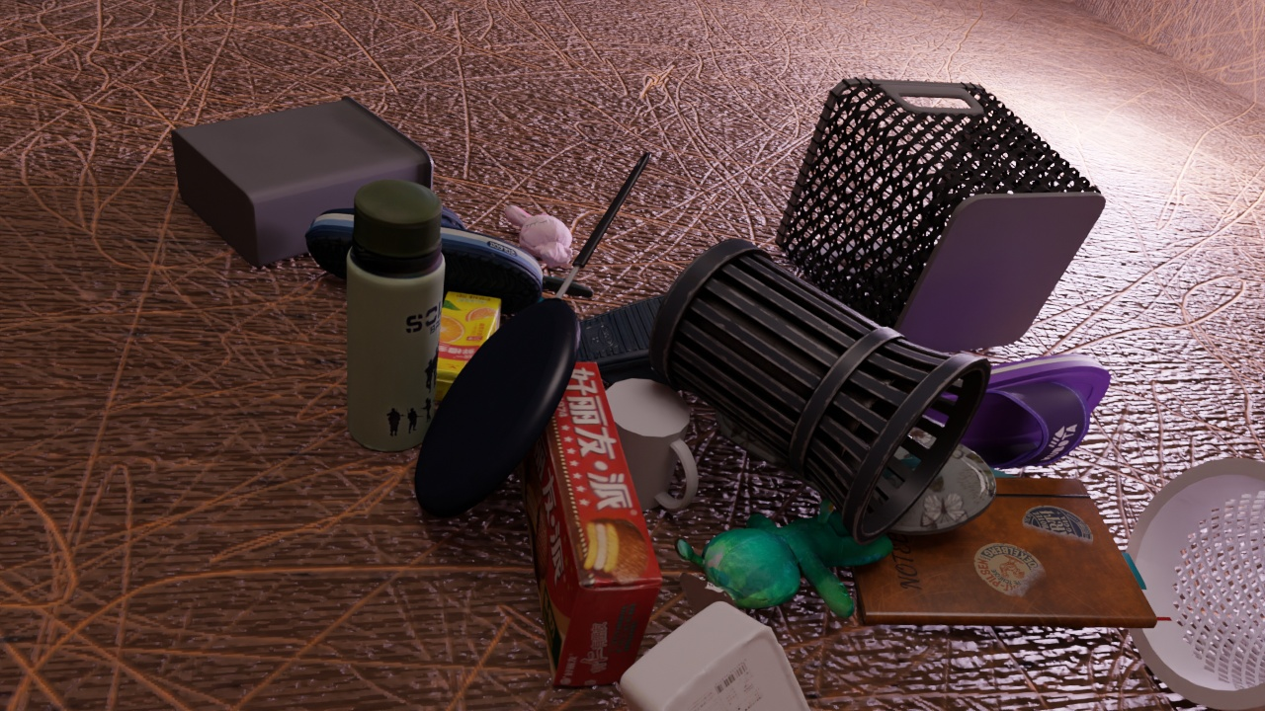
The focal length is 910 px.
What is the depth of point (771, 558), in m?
0.690
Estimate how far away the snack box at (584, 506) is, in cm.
69.6
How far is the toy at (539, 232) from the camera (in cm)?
109.4
